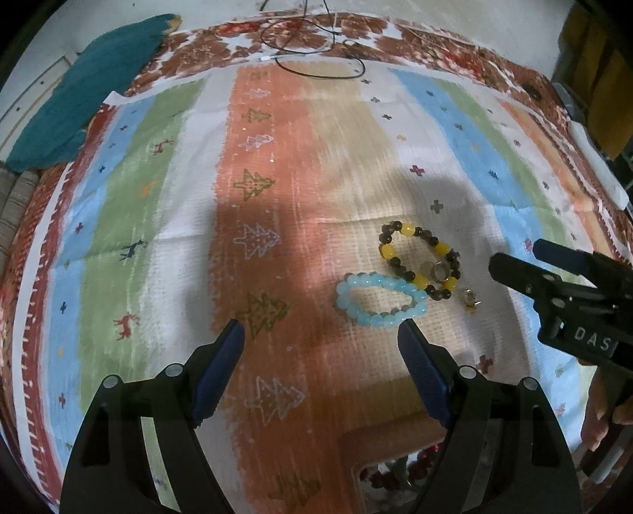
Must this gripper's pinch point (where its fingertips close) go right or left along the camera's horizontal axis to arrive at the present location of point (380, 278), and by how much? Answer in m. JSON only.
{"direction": "right", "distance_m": 0.051}

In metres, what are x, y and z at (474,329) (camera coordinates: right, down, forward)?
(0.142, 0.064, 0.188)

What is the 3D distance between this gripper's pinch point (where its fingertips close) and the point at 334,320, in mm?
57

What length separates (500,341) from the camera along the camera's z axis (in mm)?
181

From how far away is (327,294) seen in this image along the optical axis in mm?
193

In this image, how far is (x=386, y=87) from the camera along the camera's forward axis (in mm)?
343

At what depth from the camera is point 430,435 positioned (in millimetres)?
105

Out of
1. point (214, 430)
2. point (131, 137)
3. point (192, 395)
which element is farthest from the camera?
point (131, 137)

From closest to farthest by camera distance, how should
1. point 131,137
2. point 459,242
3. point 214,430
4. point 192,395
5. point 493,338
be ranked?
point 192,395 < point 214,430 < point 493,338 < point 459,242 < point 131,137

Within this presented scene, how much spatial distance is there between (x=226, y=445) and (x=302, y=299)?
133mm

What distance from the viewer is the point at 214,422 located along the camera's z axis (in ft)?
0.454

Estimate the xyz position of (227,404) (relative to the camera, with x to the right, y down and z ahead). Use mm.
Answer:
(-68, 104, 146)

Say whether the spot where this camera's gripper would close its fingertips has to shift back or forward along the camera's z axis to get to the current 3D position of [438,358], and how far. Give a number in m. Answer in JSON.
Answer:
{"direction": "back", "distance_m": 0.050}

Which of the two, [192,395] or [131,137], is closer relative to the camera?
[192,395]

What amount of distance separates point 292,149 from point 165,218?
0.523 ft

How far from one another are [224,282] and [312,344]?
86mm

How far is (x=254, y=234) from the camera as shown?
21.0 centimetres

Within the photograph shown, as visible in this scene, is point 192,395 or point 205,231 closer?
point 192,395

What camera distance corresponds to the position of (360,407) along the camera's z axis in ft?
0.520

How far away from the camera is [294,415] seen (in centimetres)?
14.8

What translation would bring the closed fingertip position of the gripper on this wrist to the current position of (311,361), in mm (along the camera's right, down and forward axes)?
(-7, 39, 39)

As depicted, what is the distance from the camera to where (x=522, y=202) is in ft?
0.845

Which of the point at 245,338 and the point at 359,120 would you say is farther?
the point at 359,120

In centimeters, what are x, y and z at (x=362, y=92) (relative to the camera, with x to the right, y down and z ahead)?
(6.8, -27.6, 32.5)

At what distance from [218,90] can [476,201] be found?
428 millimetres

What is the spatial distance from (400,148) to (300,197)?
14.9cm

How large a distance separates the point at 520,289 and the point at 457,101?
1.558 feet
